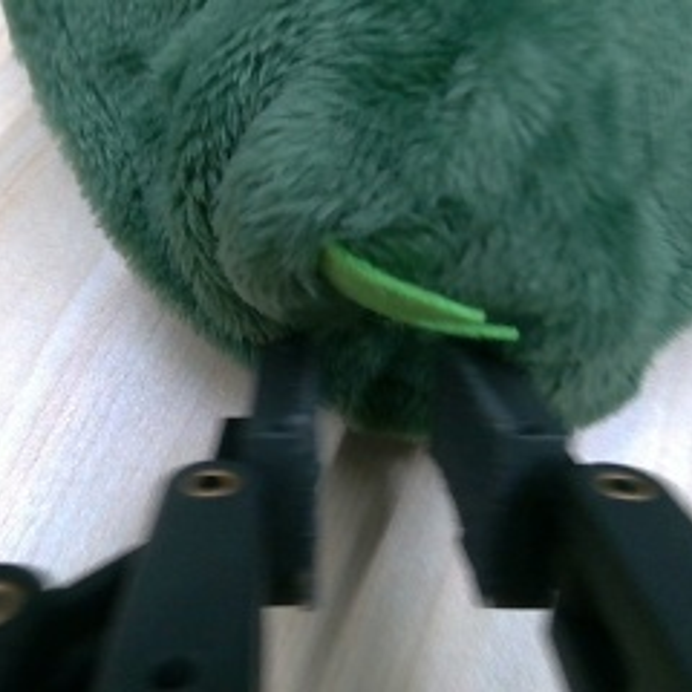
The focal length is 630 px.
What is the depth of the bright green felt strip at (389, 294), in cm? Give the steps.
True span ≈ 2.5 cm
Edge pixels: (321, 263), (489, 339)
Span in pixels = √((489 - 321)² + (339 - 263)²) = 184 px
Distance = focal length × true span / span in pixels = 630 × 2.5 / 184 = 8.6 cm
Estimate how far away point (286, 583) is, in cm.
7.8
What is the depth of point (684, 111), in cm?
10.2
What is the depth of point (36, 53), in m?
0.094
